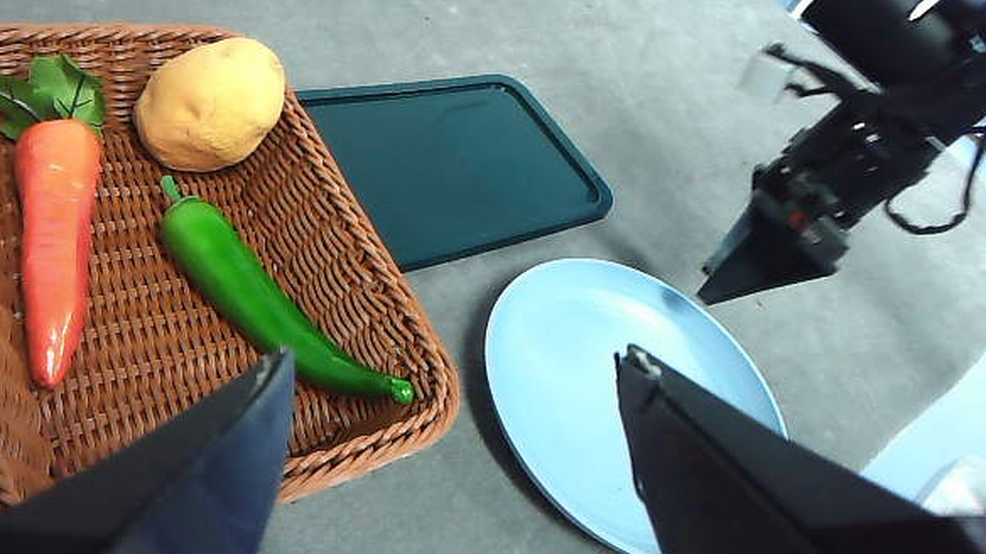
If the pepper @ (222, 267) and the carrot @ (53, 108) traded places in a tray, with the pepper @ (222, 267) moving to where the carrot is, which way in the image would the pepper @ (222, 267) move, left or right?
Left.
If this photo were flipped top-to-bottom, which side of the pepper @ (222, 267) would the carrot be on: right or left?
Left.
